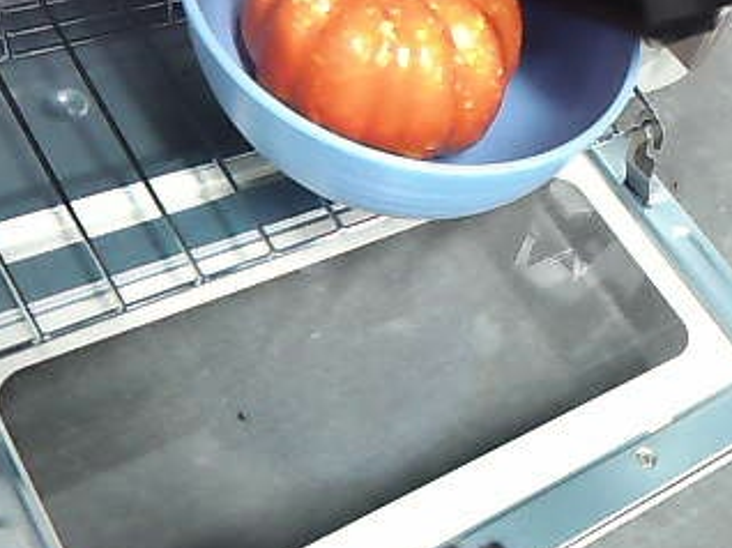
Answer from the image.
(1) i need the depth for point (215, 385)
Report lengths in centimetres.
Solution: 37.6
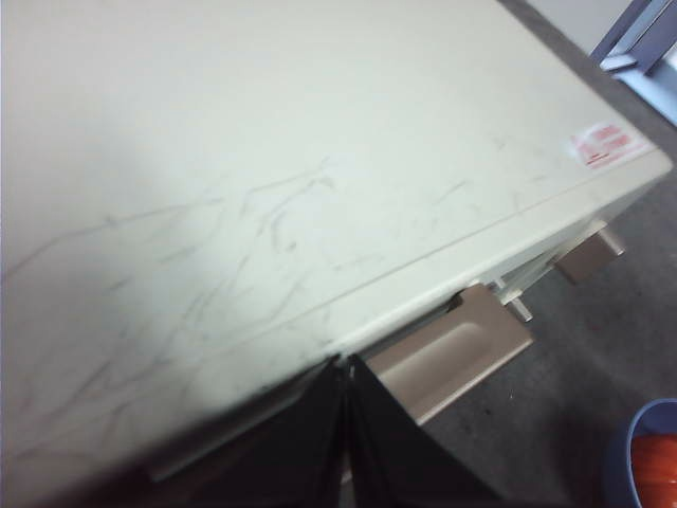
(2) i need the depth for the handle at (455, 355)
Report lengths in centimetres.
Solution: 15.0
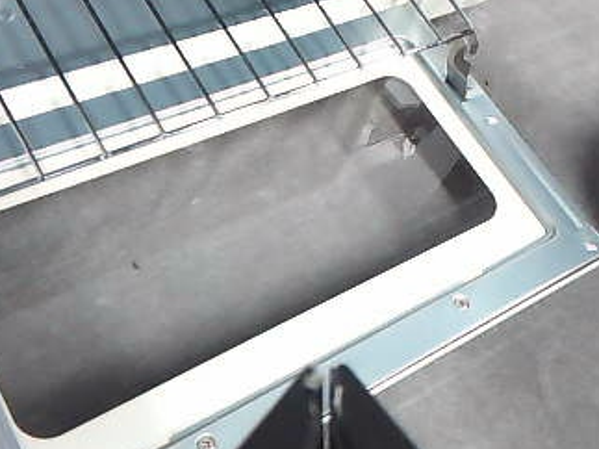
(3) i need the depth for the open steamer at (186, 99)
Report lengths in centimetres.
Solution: 37.2
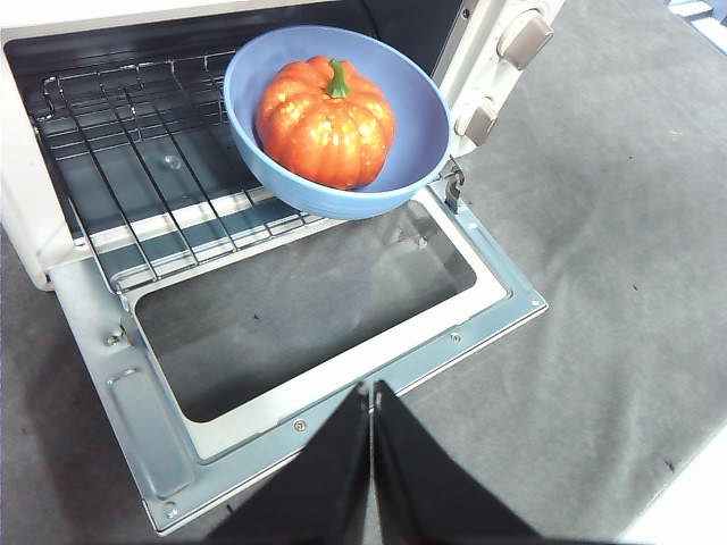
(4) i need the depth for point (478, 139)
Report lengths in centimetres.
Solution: 43.1
